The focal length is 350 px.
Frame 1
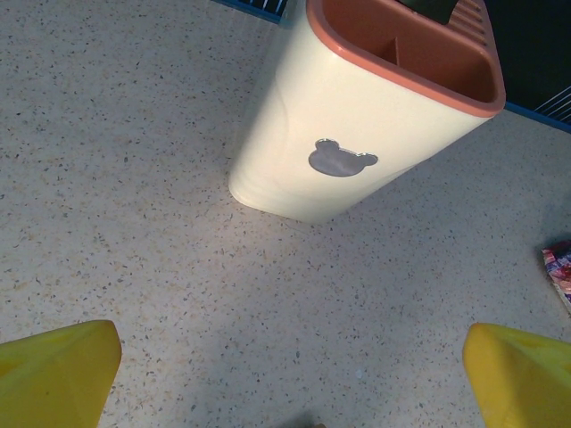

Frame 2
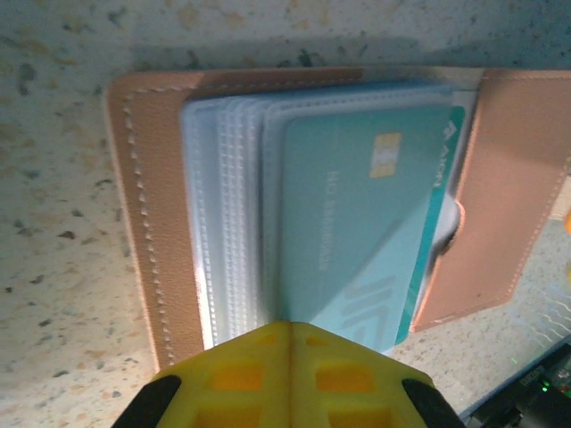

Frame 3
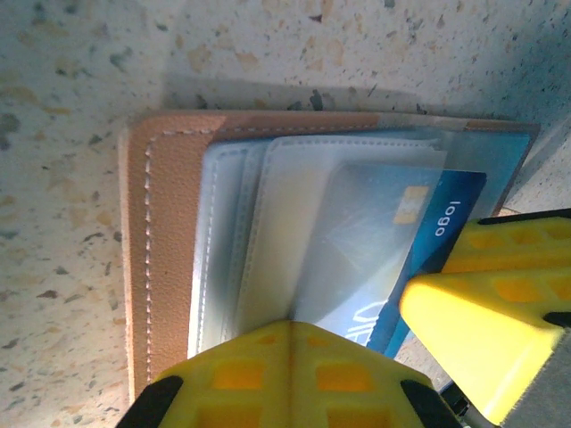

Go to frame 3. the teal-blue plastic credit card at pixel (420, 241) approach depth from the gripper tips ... 19 millimeters
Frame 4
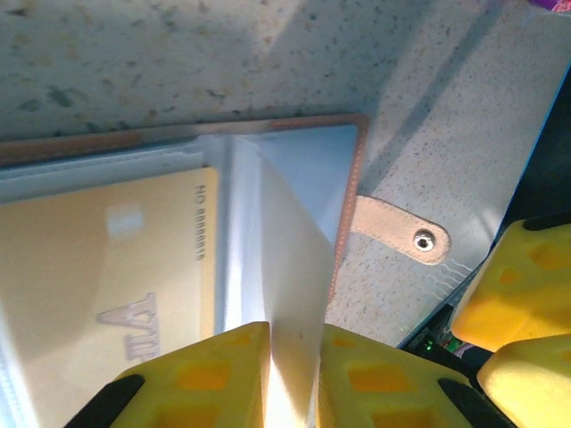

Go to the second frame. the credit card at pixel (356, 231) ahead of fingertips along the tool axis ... 10 millimeters
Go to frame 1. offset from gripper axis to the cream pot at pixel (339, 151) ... 33 millimeters right / 1 millimeter up
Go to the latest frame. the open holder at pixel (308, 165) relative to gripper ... 6 millimeters right / 30 millimeters up / 56 millimeters forward
